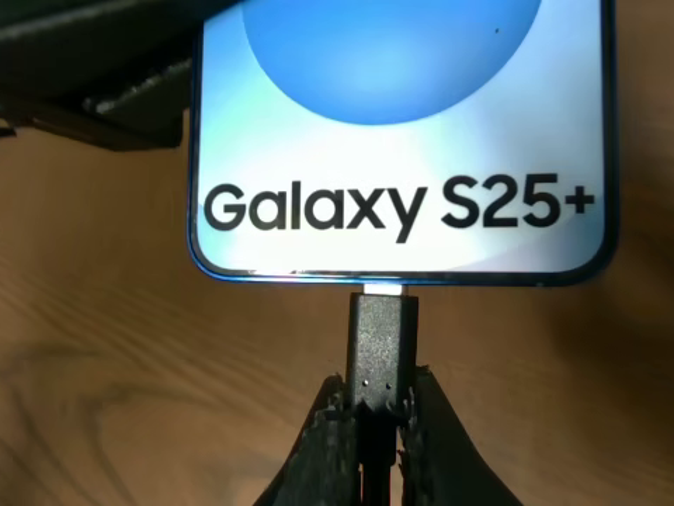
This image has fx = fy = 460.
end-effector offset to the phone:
0 inches to the right, then 2 inches up, then 0 inches forward.
